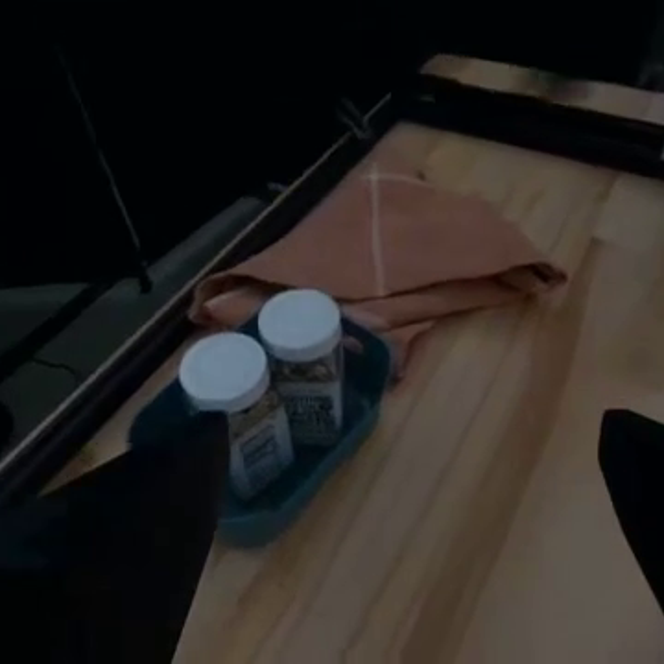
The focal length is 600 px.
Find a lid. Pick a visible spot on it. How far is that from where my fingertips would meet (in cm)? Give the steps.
Where the fingertips would meet: pixel (420, 441), depth ≈ 11.0 cm
Lid: pixel (301, 314), depth ≈ 33.0 cm
Forward = object depth − fingertip depth = 33.0 − 11.0 = 22.0 cm
Right of the fingertips ≈ -4.5 cm
Down from the fingertips ≈ -3.2 cm
Total distance = √(forward² + right² + down²) = √(22.0² + (-4.5)² + (-3.2)²) = 22.7 cm
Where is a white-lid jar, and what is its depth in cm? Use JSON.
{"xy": [224, 377], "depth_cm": 30.2}
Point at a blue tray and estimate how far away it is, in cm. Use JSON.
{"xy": [257, 517], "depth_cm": 31.5}
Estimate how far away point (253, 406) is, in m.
0.31
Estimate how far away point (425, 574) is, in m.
0.34
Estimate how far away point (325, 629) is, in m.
0.32
